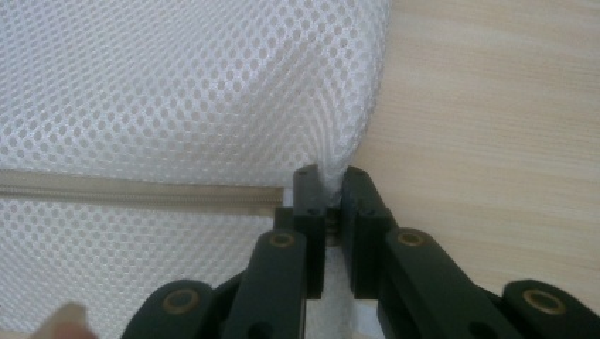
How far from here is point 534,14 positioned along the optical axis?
0.142 meters

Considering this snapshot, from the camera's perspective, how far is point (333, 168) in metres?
0.099

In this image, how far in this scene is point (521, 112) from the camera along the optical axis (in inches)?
5.77

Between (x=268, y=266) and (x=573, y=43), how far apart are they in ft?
0.572

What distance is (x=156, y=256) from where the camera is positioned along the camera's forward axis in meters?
0.114

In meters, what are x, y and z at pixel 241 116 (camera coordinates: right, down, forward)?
(-0.019, -0.017, 0.098)

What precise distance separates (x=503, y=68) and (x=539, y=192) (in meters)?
0.064

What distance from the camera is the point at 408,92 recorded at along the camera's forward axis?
14.8cm

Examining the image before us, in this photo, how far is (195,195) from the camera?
0.353 ft

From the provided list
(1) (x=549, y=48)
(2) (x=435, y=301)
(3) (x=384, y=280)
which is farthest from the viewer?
(1) (x=549, y=48)

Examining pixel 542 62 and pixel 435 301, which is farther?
pixel 542 62

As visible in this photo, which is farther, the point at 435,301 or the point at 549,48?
the point at 549,48

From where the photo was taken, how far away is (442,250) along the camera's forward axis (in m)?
0.066

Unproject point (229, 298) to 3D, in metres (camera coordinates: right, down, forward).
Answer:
(-0.014, 0.027, 0.063)

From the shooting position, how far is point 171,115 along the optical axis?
9.9 centimetres

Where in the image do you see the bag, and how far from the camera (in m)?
(282, 93), 0.099 m

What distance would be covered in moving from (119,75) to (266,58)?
0.054 meters

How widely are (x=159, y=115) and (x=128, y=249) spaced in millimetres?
52
